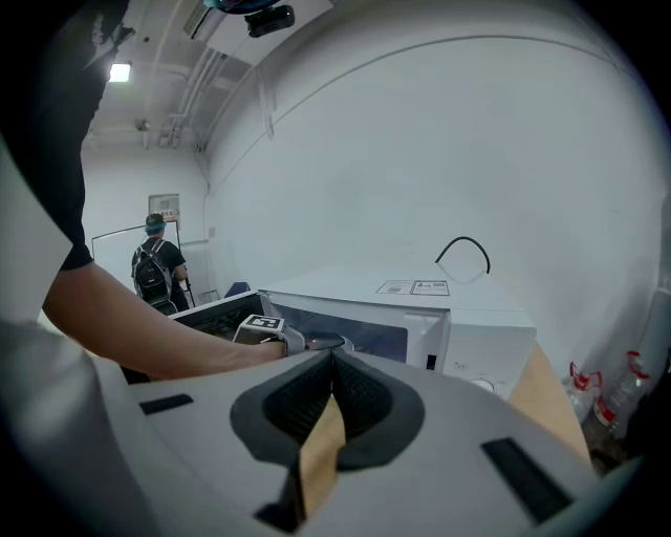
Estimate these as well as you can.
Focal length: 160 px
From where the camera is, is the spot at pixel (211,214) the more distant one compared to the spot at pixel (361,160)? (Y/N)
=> Y
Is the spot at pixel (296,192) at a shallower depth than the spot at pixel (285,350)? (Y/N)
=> N
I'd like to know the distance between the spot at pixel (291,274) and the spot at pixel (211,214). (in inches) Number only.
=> 69.4
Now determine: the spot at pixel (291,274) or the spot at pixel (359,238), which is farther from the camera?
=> spot at pixel (291,274)
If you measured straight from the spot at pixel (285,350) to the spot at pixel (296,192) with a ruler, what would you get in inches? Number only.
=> 36.3
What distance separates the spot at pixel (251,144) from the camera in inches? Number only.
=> 42.1
